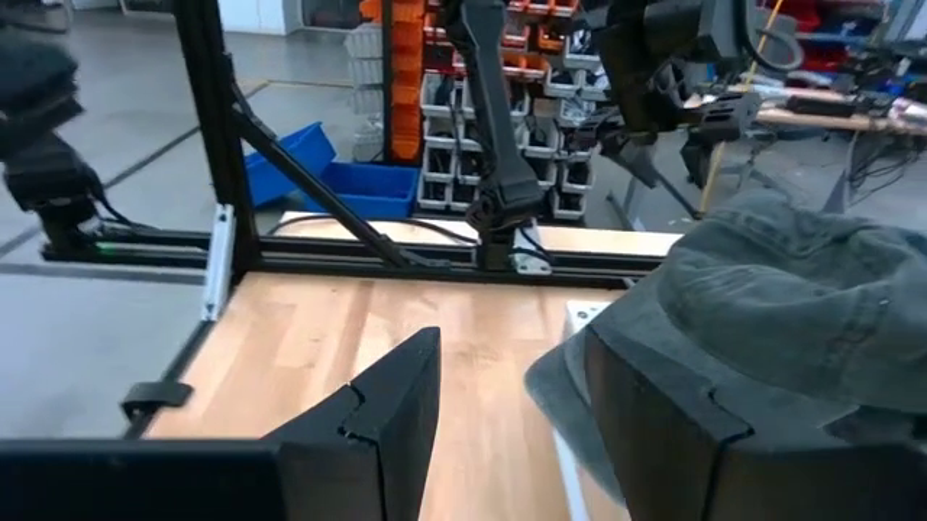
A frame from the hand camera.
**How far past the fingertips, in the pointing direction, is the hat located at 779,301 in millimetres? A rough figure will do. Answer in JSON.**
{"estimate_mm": 130}

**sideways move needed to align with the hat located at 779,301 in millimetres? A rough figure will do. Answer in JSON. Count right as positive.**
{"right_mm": 158}

